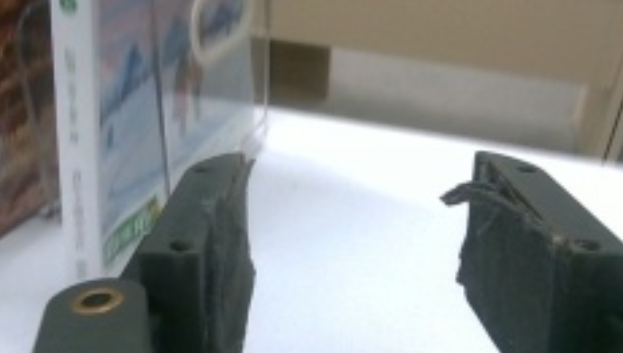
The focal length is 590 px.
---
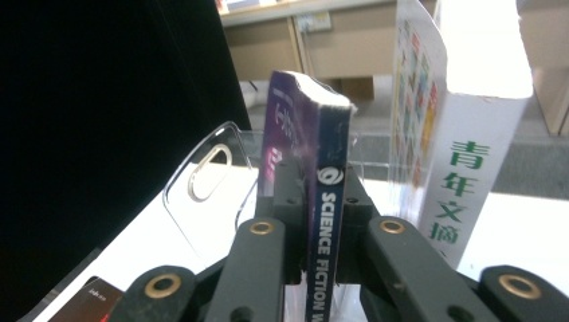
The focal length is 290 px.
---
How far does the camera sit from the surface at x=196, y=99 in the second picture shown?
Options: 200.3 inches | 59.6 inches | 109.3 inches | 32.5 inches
59.6 inches

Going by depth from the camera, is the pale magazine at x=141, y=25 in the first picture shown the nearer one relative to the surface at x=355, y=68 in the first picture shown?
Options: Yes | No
Yes

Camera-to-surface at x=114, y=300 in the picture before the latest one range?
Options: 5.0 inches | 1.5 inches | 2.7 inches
2.7 inches

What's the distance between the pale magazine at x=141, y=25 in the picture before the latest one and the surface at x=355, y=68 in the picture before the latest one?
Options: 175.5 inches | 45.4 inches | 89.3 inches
89.3 inches

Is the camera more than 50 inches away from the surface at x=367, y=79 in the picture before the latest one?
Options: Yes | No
Yes

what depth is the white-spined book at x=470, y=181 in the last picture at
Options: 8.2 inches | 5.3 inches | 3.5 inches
3.5 inches

